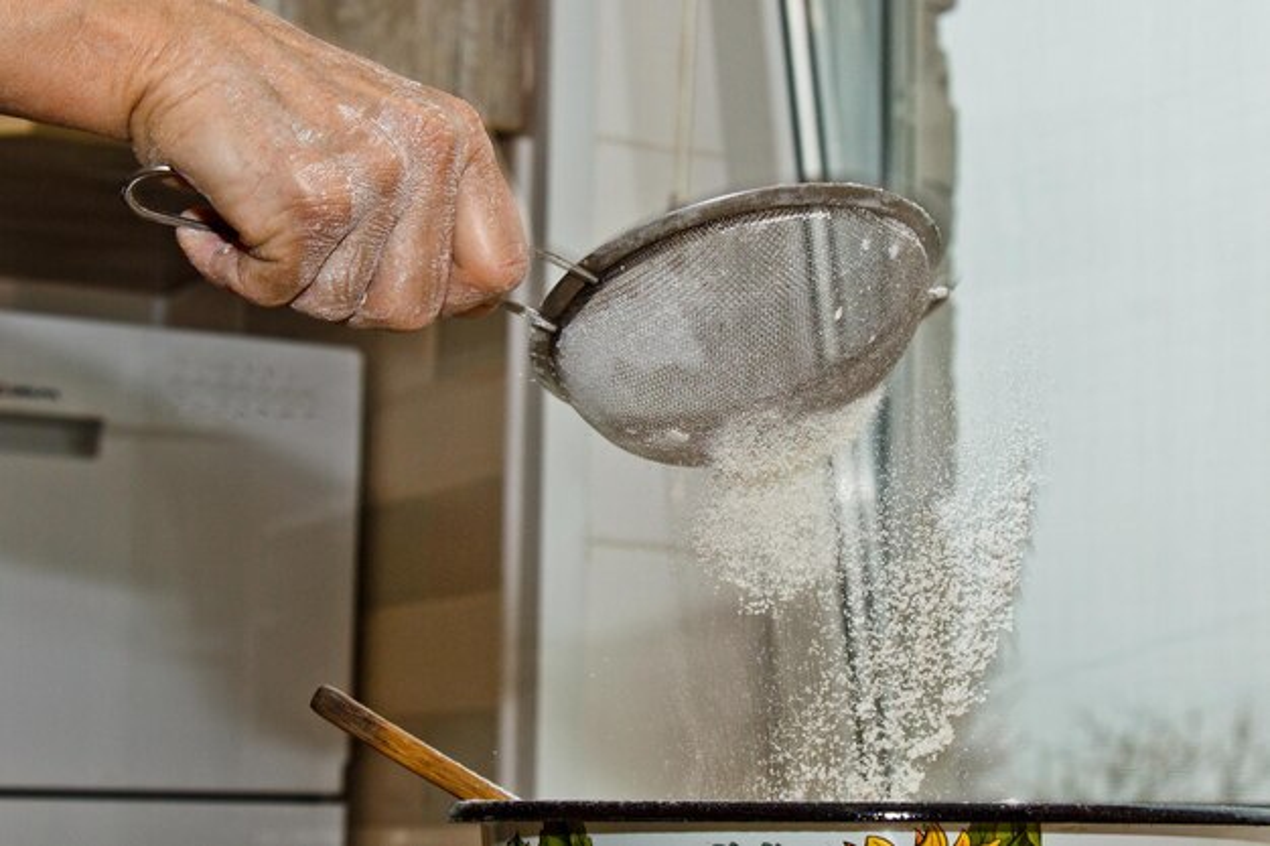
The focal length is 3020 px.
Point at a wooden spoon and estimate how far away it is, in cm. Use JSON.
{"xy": [402, 747], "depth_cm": 105.8}
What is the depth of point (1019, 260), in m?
1.673
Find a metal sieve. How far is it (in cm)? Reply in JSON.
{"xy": [721, 311], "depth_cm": 123.1}
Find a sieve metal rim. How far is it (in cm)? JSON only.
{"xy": [692, 220], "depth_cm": 117.1}
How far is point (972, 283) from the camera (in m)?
1.706
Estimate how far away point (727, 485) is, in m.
1.280
